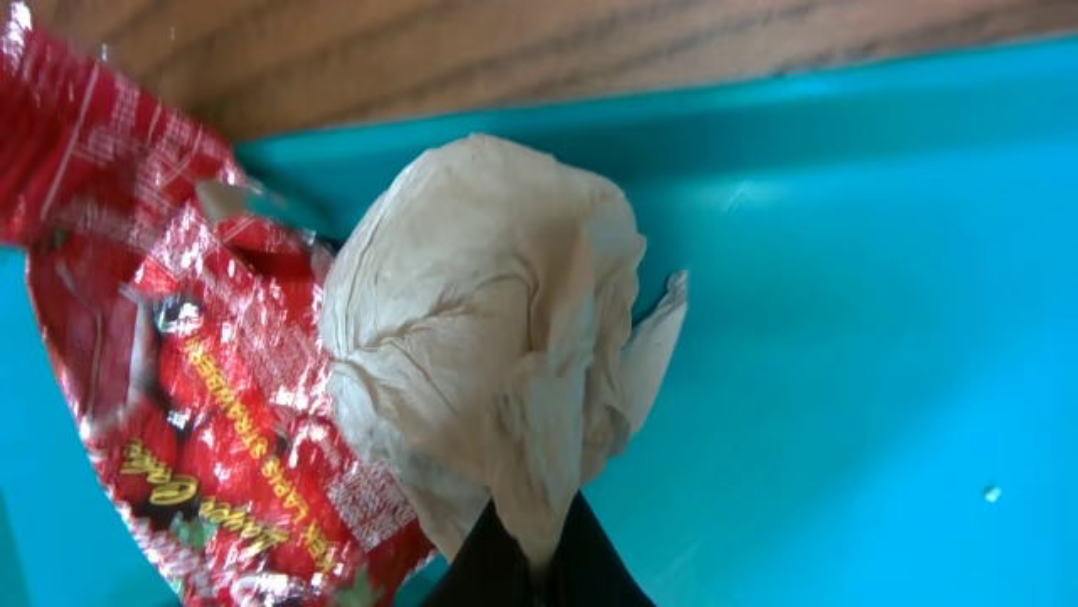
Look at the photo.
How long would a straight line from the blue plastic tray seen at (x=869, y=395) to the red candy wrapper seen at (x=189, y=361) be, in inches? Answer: approx. 5.8 inches
